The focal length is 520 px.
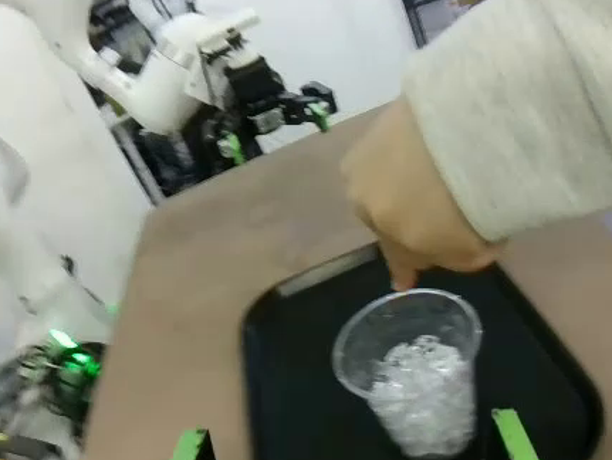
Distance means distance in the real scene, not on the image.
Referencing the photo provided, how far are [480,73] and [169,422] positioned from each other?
0.43 meters

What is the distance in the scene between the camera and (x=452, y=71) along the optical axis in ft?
0.61

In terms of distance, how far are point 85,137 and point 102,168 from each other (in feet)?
0.45

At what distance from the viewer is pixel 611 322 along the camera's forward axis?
362mm

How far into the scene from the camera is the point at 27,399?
756 millimetres

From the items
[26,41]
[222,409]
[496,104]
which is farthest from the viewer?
[26,41]

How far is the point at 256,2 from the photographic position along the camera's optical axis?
7.213ft

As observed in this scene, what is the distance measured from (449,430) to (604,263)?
0.23 metres

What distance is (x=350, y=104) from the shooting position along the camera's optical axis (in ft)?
8.03

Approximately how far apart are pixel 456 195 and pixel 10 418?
853 millimetres

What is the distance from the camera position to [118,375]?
1.887 feet

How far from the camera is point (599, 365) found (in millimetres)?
336

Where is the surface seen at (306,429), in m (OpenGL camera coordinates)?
(0.000, -0.162, -0.401)

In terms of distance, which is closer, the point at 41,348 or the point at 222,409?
the point at 222,409

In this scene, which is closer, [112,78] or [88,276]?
[112,78]

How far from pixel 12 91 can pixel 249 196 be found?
4.160 feet

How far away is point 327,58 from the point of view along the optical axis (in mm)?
2329

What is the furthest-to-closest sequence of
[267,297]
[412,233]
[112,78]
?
[112,78], [267,297], [412,233]

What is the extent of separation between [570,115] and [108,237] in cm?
195.7

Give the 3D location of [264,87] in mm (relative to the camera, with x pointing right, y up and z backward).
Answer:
(-49, 173, -610)

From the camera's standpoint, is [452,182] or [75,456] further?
[75,456]

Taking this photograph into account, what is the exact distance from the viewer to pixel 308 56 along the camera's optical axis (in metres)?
2.32

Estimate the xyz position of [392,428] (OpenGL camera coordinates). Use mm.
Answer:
(55, -123, -305)
